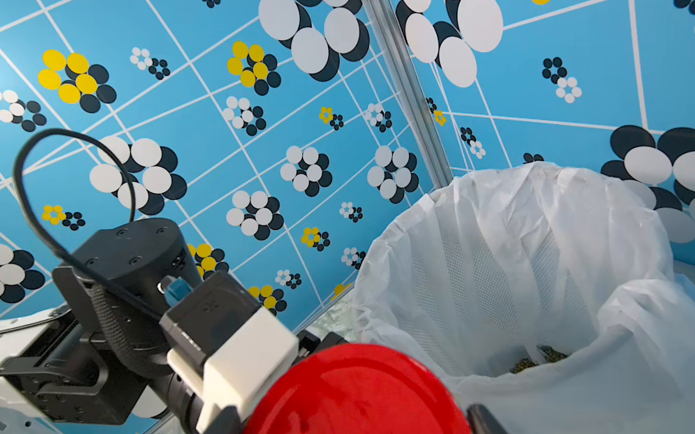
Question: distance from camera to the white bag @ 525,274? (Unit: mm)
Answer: 403 millimeters.

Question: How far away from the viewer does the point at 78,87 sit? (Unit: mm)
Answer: 552 millimeters.

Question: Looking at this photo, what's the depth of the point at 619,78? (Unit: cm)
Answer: 44.6 centimeters.

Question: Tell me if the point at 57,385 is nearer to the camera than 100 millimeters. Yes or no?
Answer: No.

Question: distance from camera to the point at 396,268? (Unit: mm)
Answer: 373 millimeters.

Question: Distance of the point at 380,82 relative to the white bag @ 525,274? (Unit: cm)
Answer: 50.1 centimeters.

